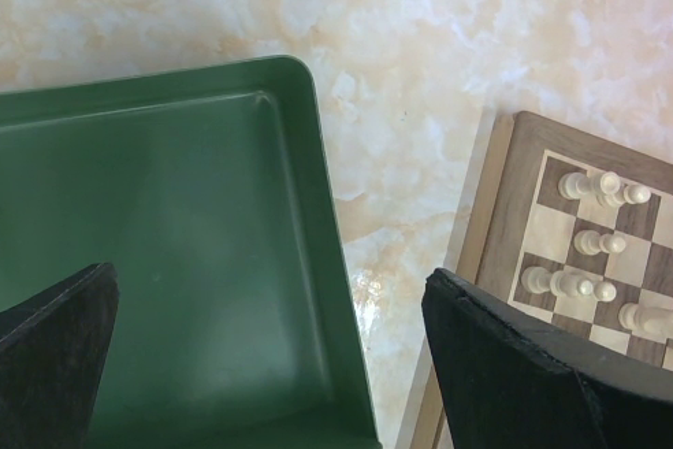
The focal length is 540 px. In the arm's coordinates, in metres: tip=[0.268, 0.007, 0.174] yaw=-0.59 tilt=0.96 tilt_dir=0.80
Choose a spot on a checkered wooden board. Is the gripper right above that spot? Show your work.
Checkered wooden board: at (653, 274)
Spot straight below the gripper: (204, 266)
Error right in the image ≈ 0.287 m
Error up in the image ≈ -0.009 m
Image right, in the arm's axes = (cos(yaw), sin(yaw)) = (cos(-0.59), sin(-0.59)) = (0.831, -0.556)
Image up, in the arm's axes = (-sin(yaw), cos(yaw)) = (0.556, 0.831)
Move = error right · image right + error up · image up = 0.287 · (0.831, -0.556) + (-0.009) · (0.556, 0.831) = (0.233, -0.167) m
New position = tip + move = (0.268, 0.007) + (0.233, -0.167) = (0.501, -0.160) m
Length of the move = √(0.233² + (-0.167)²) = 0.287 m
Lined up (within 0.02 m)? 0.287 ≥ 0.02, so no
